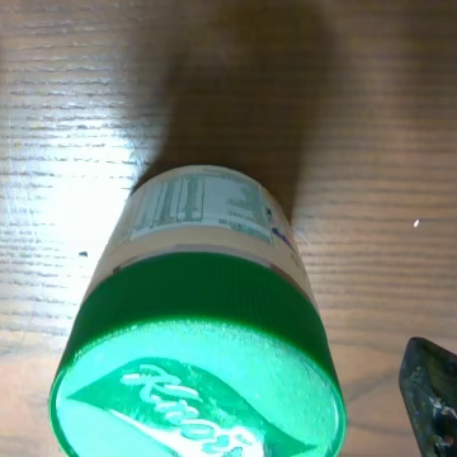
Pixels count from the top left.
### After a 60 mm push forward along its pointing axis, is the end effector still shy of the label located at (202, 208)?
No

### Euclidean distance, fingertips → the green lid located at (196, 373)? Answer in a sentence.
Measured at the fingertips, my distance to the green lid located at (196, 373) is 13 mm.

